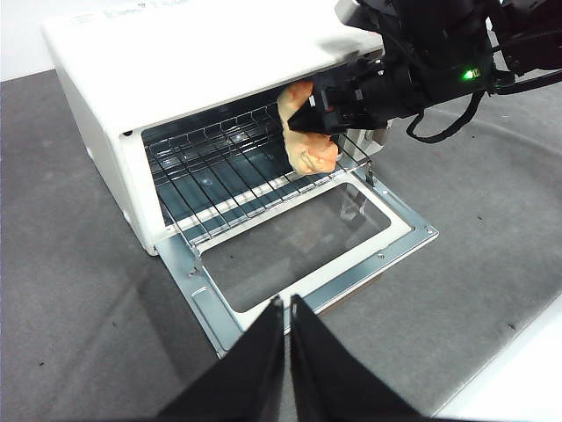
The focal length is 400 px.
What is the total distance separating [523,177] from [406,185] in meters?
0.193

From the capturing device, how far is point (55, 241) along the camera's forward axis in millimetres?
471

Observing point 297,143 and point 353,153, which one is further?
point 353,153

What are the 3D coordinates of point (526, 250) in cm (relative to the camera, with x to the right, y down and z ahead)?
(31.2, 5.1, 52.4)

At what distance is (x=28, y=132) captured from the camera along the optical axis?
0.587m

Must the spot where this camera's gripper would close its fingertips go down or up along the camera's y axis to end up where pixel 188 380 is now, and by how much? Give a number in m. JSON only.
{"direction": "down", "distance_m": 0.133}

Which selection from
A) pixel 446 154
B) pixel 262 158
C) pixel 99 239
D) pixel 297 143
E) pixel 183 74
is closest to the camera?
pixel 183 74

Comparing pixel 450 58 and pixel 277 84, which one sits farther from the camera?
pixel 277 84

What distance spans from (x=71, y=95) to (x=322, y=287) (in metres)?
0.326

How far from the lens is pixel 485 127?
0.691m

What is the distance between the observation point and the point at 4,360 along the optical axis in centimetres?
38.1

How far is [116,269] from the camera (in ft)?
1.489

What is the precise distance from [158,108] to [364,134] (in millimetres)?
296

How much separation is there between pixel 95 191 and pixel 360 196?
14.03 inches

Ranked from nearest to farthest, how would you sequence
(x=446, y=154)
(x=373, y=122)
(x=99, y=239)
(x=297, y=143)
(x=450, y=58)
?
(x=450, y=58) → (x=373, y=122) → (x=297, y=143) → (x=99, y=239) → (x=446, y=154)

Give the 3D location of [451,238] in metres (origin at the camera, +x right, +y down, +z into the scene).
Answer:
(0.216, 0.036, 0.526)

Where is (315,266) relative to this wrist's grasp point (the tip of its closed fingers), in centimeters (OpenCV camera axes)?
(3.3, 3.7, 35.6)

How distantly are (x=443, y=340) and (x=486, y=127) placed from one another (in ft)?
1.375

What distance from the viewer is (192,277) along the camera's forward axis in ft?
1.352

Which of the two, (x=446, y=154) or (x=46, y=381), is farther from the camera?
(x=446, y=154)

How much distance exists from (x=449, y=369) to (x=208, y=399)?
1.338 feet

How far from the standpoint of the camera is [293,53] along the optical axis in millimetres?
395

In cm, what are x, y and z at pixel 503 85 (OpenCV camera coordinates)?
(17.2, -10.0, 32.0)

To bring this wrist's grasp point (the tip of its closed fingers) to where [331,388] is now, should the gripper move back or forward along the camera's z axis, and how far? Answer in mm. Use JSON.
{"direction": "back", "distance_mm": 51}

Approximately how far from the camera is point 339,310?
445mm

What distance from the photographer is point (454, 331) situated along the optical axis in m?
0.441

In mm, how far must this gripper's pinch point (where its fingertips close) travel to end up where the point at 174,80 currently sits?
288
